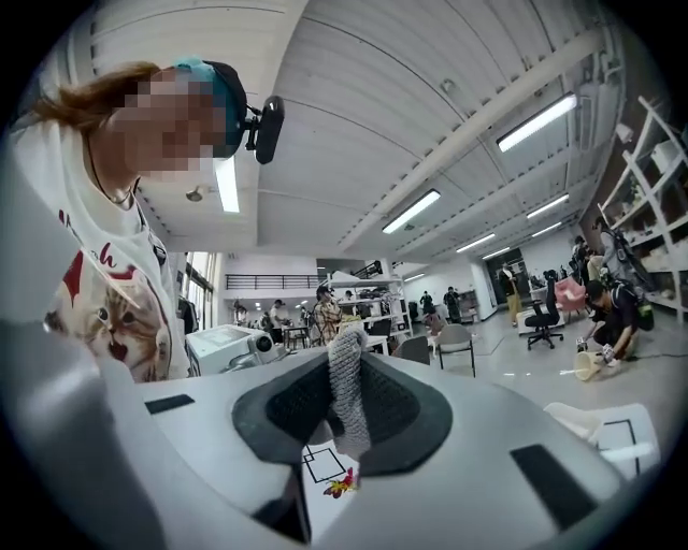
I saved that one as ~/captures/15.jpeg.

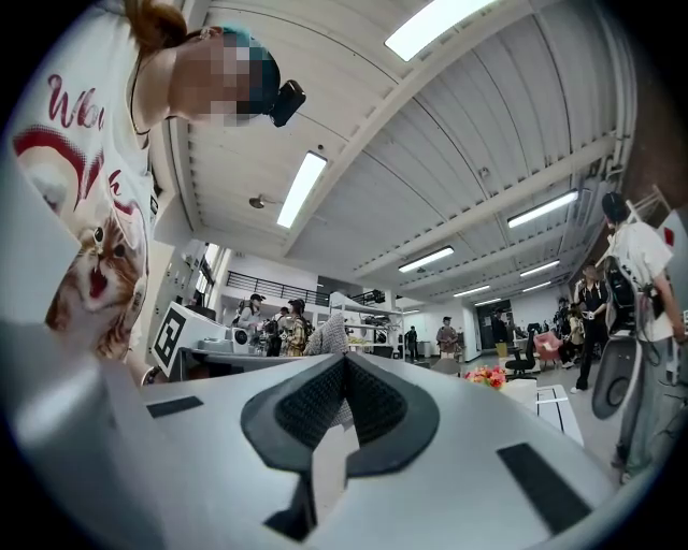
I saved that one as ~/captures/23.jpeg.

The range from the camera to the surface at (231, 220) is 2.62 metres.
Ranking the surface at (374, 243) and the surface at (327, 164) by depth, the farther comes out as the surface at (374, 243).
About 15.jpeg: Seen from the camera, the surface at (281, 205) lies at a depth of 2.41 metres.
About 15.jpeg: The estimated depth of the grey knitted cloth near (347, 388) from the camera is 0.09 metres.
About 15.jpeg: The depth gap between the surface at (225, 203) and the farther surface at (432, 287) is 3.02 metres.
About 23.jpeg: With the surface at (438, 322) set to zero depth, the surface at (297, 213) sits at -3.03 metres.
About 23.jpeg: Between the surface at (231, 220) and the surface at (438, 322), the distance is 6.40 metres.
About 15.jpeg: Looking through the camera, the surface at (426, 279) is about 4.74 metres away.
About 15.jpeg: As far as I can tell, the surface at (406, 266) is 4.79 metres from the camera.
